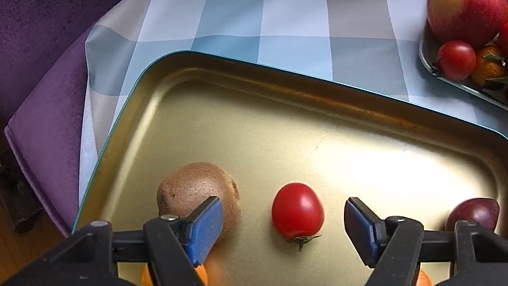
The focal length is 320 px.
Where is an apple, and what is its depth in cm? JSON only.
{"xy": [464, 6], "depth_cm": 22.5}
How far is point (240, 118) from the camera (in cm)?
25.4
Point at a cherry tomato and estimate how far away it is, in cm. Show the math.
Position in the image: (297, 210)
Endpoints: (278, 190), (316, 237)
Size in pixels = sqrt((316 - 278)**2 + (237 - 190)**2) = 60 px
Actual size ~ 4.0 cm
Depth = focal length * actual size / size in pixels = 320 * 4.0 / 60 = 21.3 cm
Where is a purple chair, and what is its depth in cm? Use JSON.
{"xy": [19, 12], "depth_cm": 24.9}
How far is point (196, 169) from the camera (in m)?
0.20
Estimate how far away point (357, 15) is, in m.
0.31
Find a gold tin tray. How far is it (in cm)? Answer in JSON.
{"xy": [262, 109], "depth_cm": 25.6}
